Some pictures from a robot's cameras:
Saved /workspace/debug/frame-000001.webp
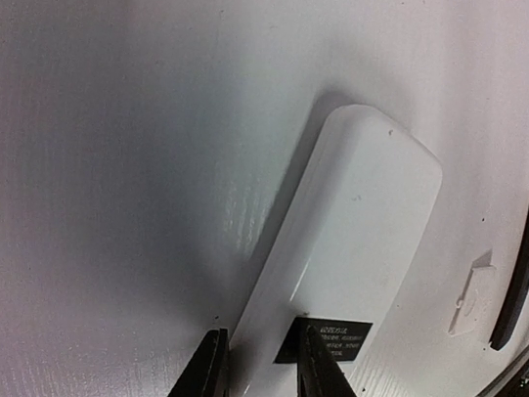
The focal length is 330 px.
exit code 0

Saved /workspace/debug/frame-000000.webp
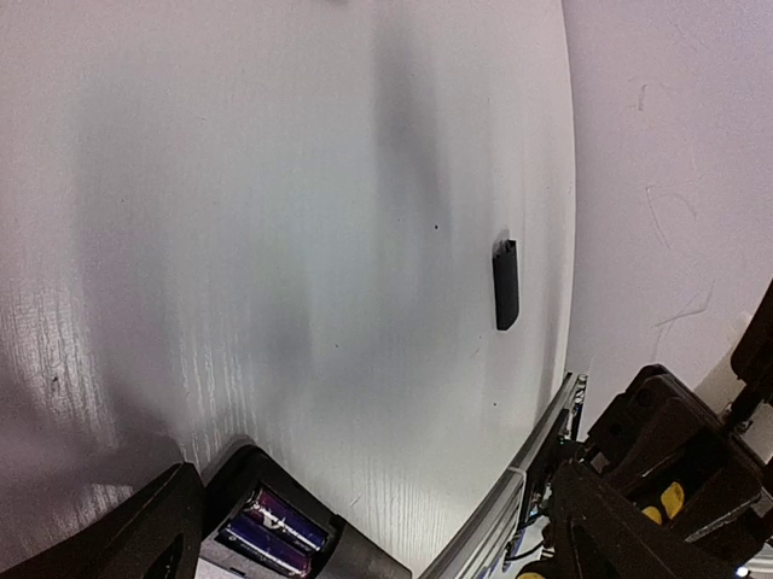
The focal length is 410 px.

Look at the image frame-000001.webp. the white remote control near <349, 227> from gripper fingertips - 4.5 centimeters
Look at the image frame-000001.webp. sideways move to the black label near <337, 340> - right by 2.6 centimeters
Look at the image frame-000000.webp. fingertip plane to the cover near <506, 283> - 18.7 centimeters
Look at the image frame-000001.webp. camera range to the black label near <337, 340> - 10.0 centimeters
